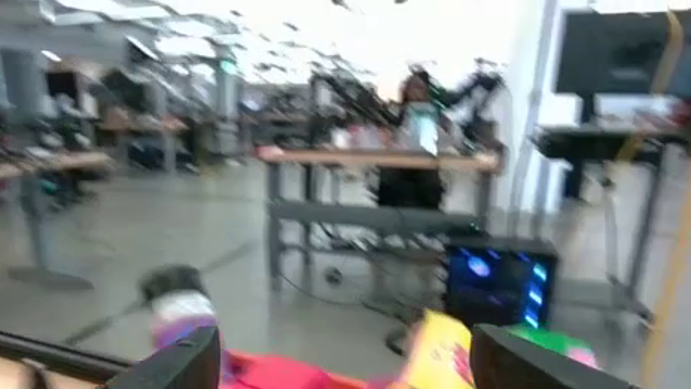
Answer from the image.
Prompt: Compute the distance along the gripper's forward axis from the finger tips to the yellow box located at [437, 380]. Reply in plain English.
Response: 5.5 cm more.

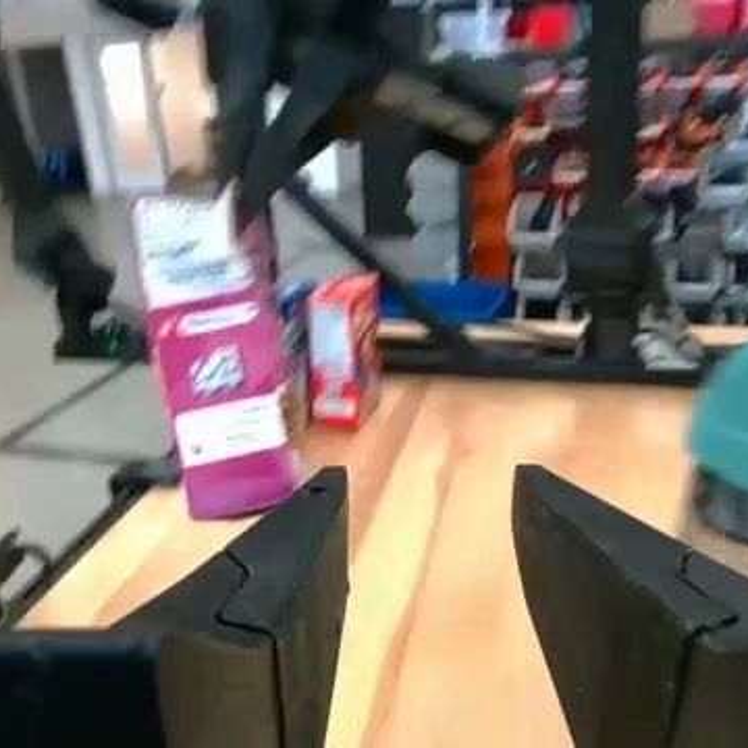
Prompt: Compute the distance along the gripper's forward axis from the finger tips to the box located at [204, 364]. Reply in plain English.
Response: 12.8 cm more.

